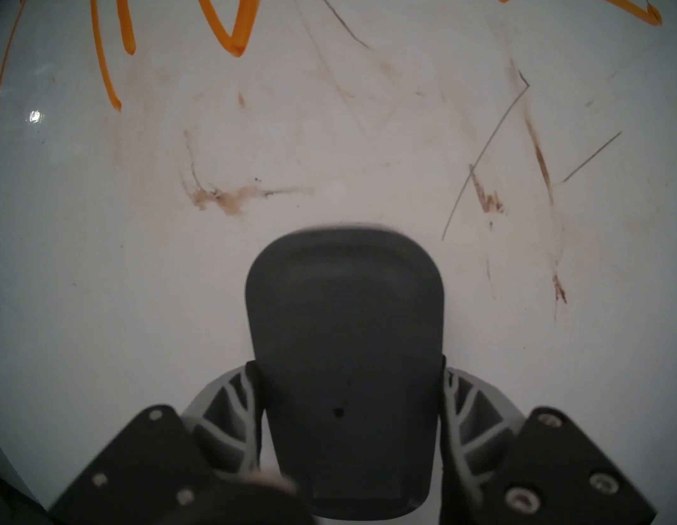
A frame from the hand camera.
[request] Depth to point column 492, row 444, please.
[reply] 7cm from the camera.
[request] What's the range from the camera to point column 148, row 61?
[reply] About 9cm.
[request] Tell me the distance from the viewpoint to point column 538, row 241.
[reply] About 10cm.
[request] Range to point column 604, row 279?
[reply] It's about 10cm away.
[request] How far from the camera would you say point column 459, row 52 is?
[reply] I'd say 8cm.
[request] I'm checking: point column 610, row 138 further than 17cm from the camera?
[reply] No.
